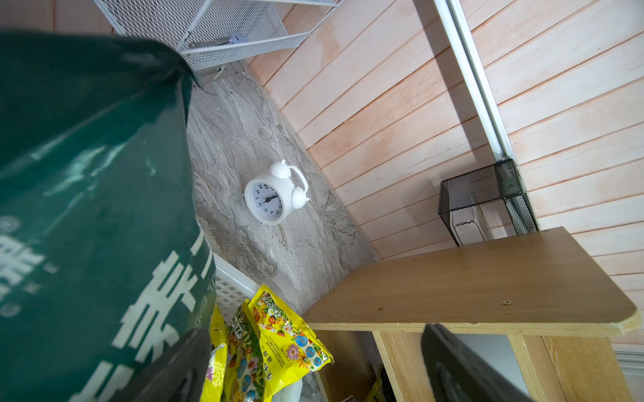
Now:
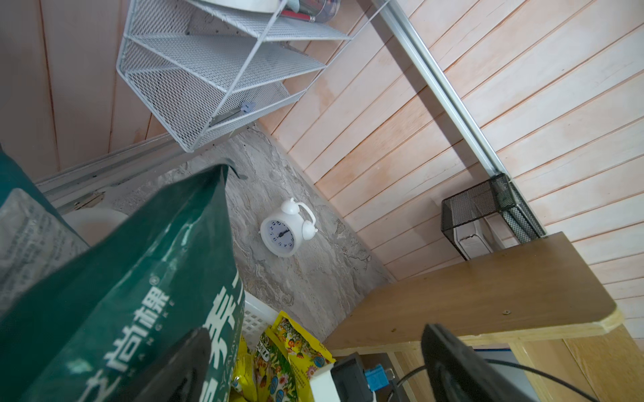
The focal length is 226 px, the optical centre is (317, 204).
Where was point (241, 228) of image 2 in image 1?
[223, 189]
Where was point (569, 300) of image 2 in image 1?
[580, 299]
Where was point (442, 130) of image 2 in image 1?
[454, 104]
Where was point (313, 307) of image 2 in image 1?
[296, 278]
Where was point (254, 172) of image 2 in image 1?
[241, 126]
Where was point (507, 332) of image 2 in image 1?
[509, 324]
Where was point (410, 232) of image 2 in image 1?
[402, 212]
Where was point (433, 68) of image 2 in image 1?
[460, 25]
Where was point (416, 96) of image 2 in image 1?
[432, 60]
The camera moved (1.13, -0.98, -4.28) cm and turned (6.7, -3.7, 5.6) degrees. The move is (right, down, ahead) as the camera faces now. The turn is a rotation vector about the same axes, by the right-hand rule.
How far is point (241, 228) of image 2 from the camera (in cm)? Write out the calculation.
In image 1: (223, 189)
Lens distortion: small
With the camera's turn undone = (223, 189) rotated by (-6.7, 3.7, -5.6) degrees = (240, 224)
Disparity in y = 224 - 228 = -4 px, too small to triangulate
Estimated depth ≈ 44.1 cm
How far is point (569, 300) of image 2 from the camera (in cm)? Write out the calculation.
In image 1: (580, 299)
Lens distortion: small
With the camera's turn undone = (580, 299) rotated by (-6.7, 3.7, -5.6) degrees = (645, 310)
Disparity in x = 645 - 569 = 76 px
Pixels from centre = 645 - 317 = 328 px
Depth = (focal length · move right - pixels from centre · move ahead) / disparity = (226 · 1.13 - 328 · (-4.28)) / 76 = (255.38 - (-1403.84)) / 76 = 1659.22 / 76 = 21.8 cm
